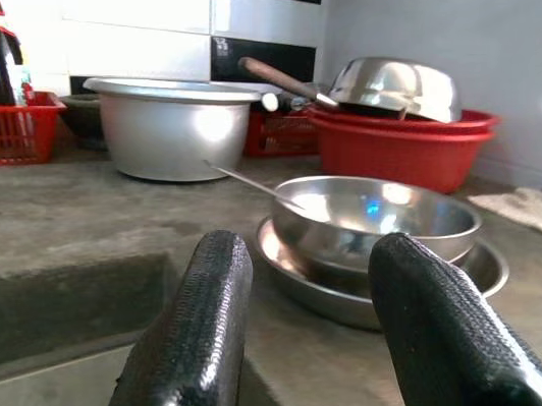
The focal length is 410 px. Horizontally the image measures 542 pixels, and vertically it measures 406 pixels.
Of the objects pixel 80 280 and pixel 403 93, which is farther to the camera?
pixel 403 93

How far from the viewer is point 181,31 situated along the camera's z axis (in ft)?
2.779

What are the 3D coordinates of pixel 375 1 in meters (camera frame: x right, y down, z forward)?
(0.218, -0.419, 0.861)

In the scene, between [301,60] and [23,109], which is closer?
[23,109]

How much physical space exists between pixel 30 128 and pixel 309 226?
1.607 ft

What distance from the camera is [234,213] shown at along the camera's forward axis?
45.8cm

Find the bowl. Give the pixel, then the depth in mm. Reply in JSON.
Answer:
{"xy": [376, 218], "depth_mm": 329}

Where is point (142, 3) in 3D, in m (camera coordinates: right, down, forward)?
(-0.247, -0.384, 0.801)

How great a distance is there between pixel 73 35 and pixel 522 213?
792 millimetres

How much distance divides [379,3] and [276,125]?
0.367 m

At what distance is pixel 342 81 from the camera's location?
1.966 ft

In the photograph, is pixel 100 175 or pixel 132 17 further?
pixel 132 17

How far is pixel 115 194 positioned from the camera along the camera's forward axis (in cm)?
49.4

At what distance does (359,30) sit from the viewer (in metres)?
0.905

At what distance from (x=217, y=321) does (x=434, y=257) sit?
46 mm

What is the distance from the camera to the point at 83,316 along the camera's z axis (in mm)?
339

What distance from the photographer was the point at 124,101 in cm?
49.9

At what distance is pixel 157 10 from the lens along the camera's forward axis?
32.15 inches
